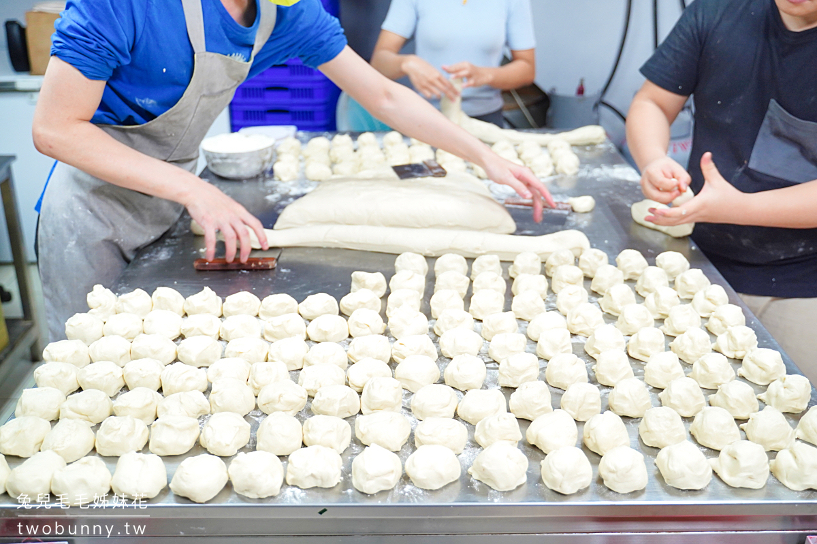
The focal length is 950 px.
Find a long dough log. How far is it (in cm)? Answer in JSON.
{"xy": [420, 241], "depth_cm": 182.1}
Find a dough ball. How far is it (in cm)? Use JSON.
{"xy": [742, 465], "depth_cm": 126.1}
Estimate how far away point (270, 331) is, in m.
1.548
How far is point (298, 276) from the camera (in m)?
1.742
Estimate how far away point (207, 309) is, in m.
1.594
